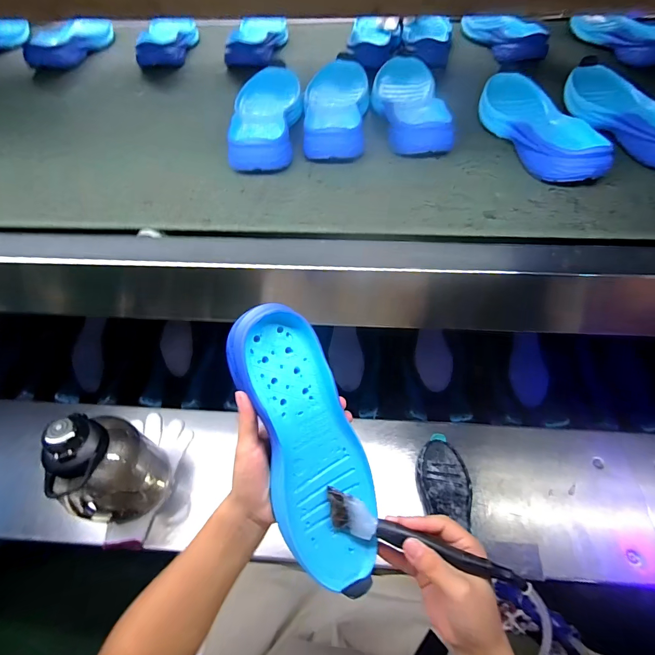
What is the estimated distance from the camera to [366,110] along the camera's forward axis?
1.834 feet

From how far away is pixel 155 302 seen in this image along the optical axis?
0.626m

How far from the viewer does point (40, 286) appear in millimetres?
880

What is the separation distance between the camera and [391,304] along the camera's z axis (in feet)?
2.595

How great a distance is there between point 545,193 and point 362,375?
0.473 meters

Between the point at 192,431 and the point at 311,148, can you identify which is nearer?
the point at 311,148

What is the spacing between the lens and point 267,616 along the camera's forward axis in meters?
0.563

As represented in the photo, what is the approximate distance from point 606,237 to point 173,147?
549 millimetres

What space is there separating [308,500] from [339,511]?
0.100 feet

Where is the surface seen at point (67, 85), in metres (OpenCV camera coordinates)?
(-0.463, -0.431, 0.645)

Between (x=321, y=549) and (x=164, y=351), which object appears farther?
(x=164, y=351)

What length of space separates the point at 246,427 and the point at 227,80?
62.8 cm

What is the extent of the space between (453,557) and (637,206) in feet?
1.389

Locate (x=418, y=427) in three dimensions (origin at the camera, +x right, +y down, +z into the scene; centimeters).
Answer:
(17.0, 18.6, 67.8)

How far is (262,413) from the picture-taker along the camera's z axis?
12.56 inches

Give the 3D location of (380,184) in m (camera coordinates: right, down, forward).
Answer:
(0.064, -0.173, 0.438)

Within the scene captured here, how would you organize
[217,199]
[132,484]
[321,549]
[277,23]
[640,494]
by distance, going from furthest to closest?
[277,23] > [640,494] > [132,484] > [217,199] > [321,549]

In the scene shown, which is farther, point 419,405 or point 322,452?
point 419,405

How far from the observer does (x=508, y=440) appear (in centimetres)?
66.1

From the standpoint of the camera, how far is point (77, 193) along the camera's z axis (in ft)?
1.468

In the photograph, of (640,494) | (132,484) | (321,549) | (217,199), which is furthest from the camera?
(640,494)

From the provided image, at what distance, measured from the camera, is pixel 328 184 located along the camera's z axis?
44.2 centimetres

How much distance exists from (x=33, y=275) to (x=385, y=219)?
0.905m
